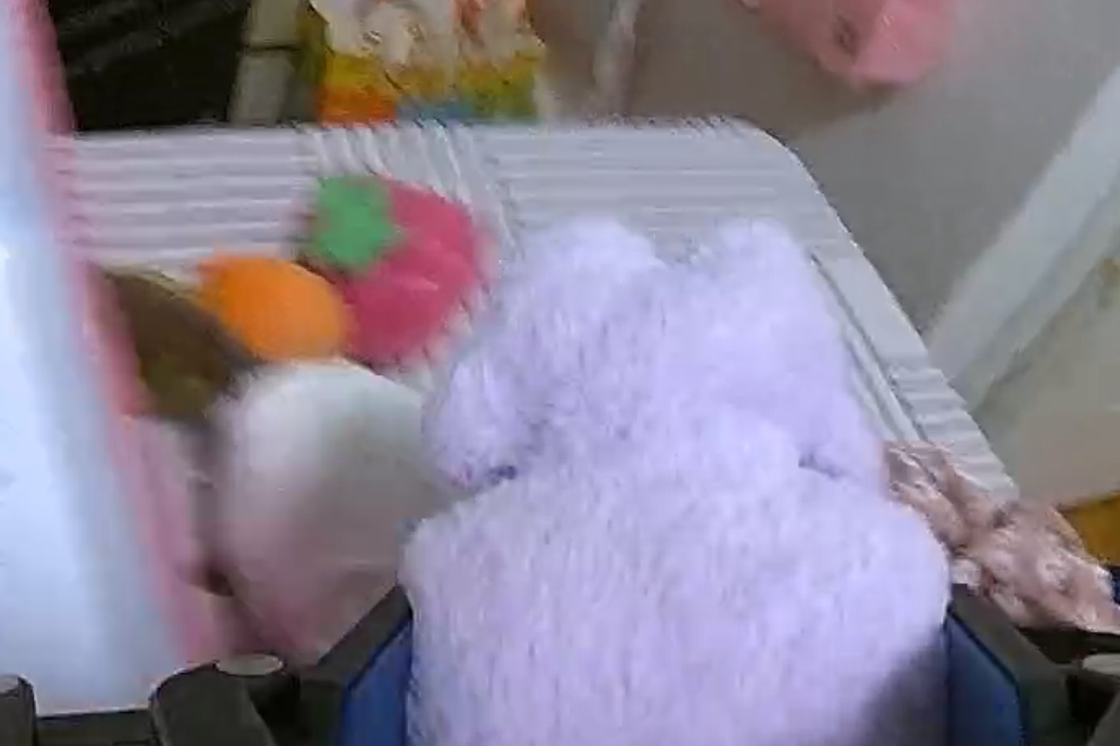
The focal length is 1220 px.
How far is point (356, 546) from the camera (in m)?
0.257
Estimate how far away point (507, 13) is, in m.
1.219
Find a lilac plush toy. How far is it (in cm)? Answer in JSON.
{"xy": [677, 610], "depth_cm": 12.2}
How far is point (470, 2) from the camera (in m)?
1.218
